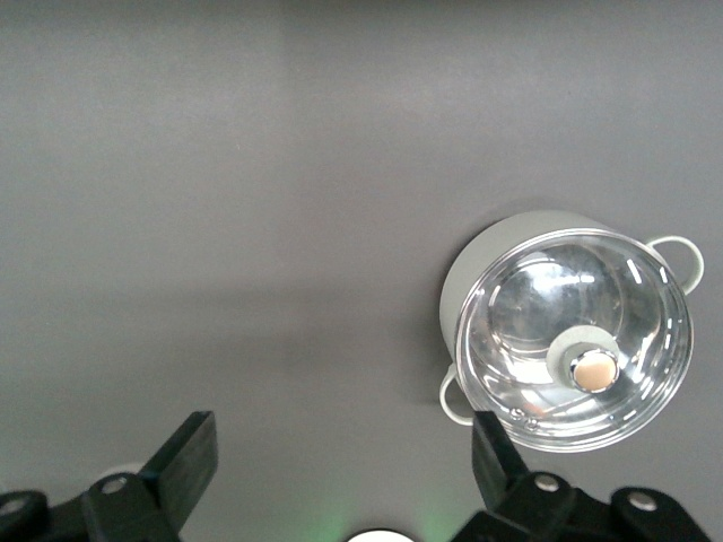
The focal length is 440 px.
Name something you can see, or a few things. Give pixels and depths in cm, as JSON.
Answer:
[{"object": "pot", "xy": [565, 340], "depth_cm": 41.7}]

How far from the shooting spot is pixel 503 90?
513mm

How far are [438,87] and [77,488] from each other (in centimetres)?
79.7

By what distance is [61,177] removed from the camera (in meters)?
0.560

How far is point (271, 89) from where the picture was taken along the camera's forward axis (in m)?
0.523

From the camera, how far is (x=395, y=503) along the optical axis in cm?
66.8

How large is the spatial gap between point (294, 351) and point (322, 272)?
122mm

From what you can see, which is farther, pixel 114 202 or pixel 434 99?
pixel 114 202

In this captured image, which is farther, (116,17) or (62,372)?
(62,372)

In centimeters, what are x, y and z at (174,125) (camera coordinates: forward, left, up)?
(53.8, 23.5, 18.2)

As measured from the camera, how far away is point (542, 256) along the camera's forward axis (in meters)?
0.518

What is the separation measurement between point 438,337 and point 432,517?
303 mm

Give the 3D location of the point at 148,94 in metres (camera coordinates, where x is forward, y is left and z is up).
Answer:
(0.530, 0.264, 0.218)

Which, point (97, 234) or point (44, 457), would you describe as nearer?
point (97, 234)

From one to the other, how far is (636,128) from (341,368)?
18.92 inches

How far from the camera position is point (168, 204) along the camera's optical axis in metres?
0.563

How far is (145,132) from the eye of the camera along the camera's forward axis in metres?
0.541

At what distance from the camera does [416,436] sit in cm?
63.7
